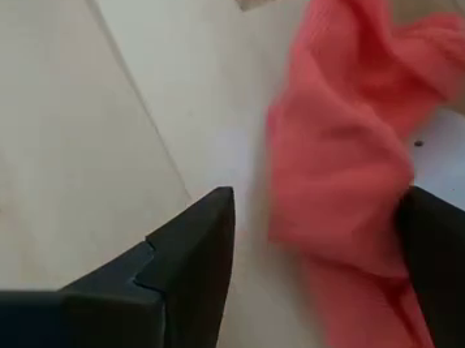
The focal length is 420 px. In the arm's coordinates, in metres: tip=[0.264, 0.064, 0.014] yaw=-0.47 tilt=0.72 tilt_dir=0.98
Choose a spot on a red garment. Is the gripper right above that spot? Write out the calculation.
Red garment: at (353, 159)
Going straight down, the gripper lands at: (314, 205)
Gap right in the picture ≈ 0.008 m
Gap up in the picture ≈ 0.009 m
Picture right, in the arm's axes = (cos(yaw), sin(yaw)) = (cos(-0.47), sin(-0.47)) = (0.892, -0.453)
Picture up, in the arm's axes = (-sin(yaw), cos(yaw)) = (0.453, 0.892)
Move = gap right × picture right + gap up × picture up = 0.008 × (0.892, -0.453) + 0.009 × (0.453, 0.892) = (0.011, 0.004) m
New position = tip + move = (0.264, 0.064) + (0.011, 0.004) = (0.275, 0.068) m
Distance to move = √(0.011² + 0.004²) = 0.012 m
Lined up (within 0.02 m)? 0.012 < 0.02, so yes
